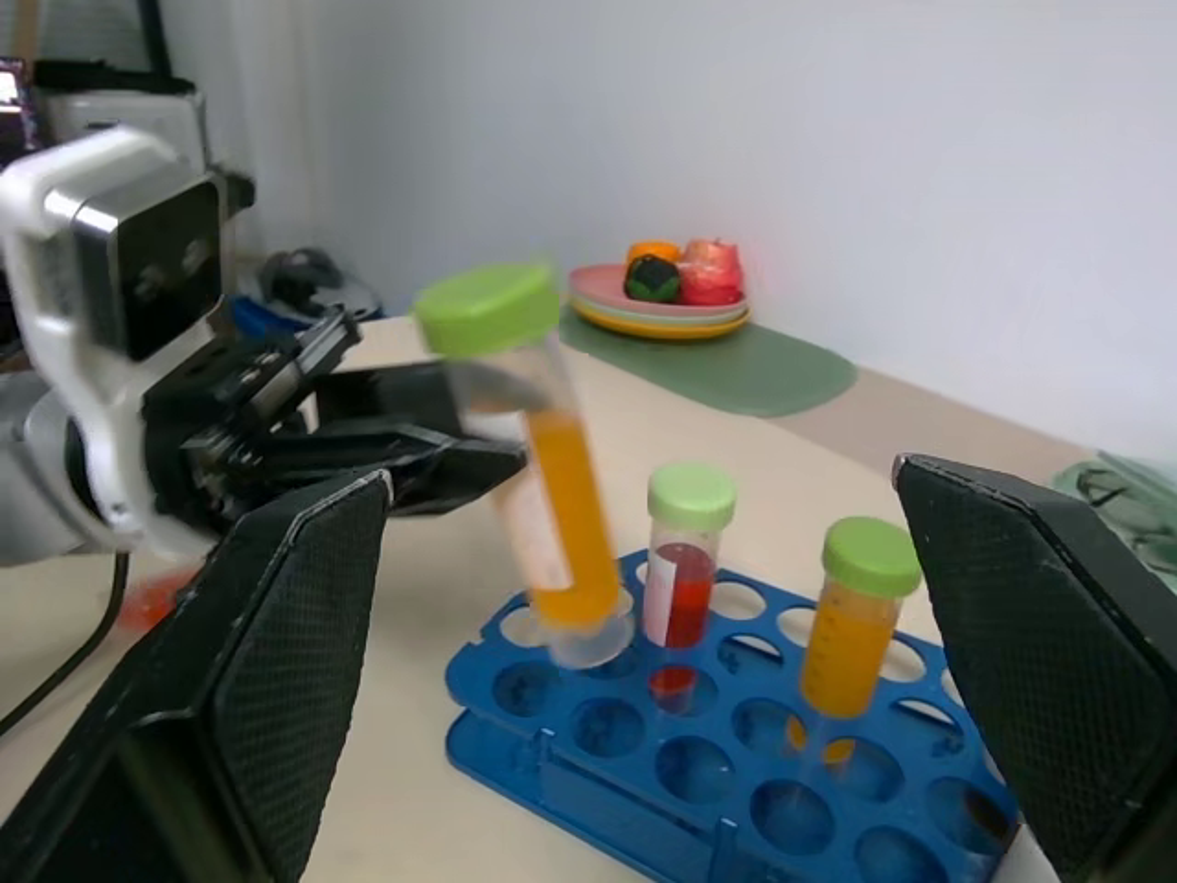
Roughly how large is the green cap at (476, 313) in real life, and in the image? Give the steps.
True span ≈ 3.3 cm
Endpoints: (421, 330), (555, 289)
Span in the image = √((555 − 421)² + (330 − 289)²) = 140 px
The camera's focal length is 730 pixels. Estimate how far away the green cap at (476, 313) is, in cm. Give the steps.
Depth = focal length × true span / span in the image = 730 × 3.3 / 140 = 17.2 cm
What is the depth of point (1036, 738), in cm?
7.2
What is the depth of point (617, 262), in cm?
94.3
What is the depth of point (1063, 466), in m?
0.564
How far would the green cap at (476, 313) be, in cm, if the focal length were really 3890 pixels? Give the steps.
Depth = focal length × true span / span in the image = 3890 × 3.3 / 140 = 91.7 cm
